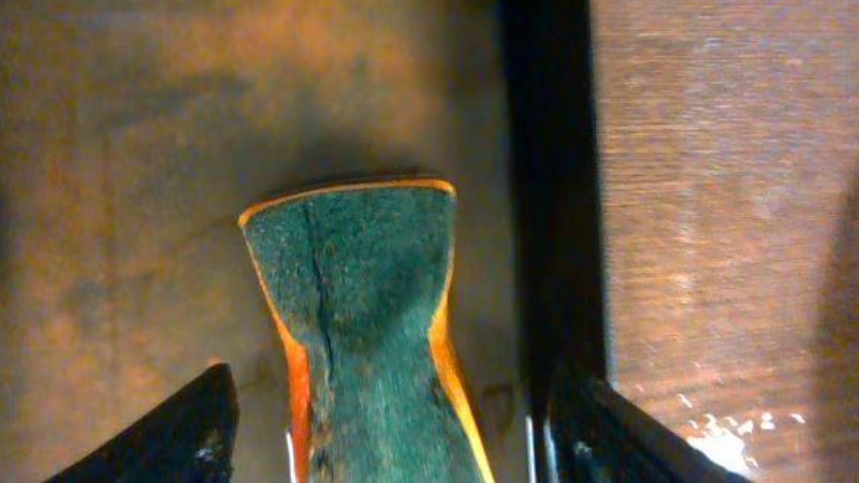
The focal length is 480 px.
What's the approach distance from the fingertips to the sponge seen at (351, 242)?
30 millimeters.
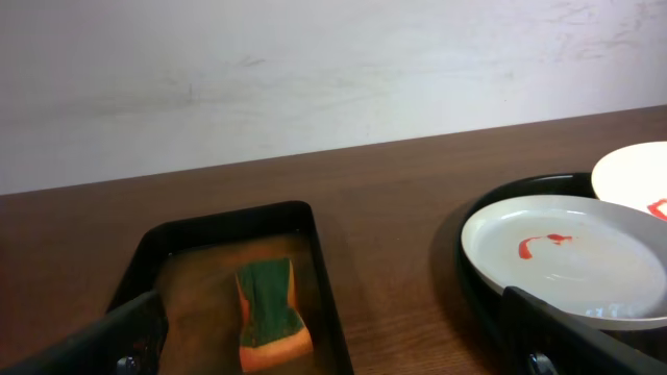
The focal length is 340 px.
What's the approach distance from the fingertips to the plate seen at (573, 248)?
198 millimeters.
